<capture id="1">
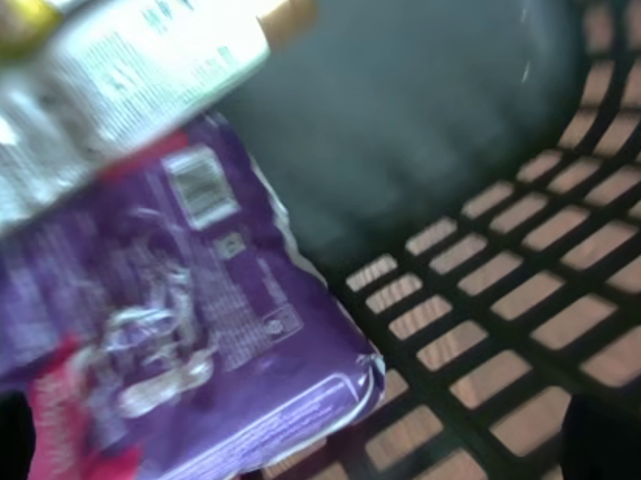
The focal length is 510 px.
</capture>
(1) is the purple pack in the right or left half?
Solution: left
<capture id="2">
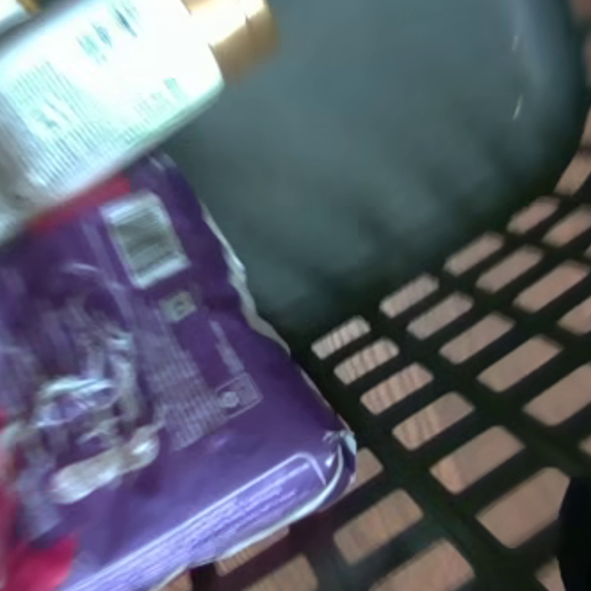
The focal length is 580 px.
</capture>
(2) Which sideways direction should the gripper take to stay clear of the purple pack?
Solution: right
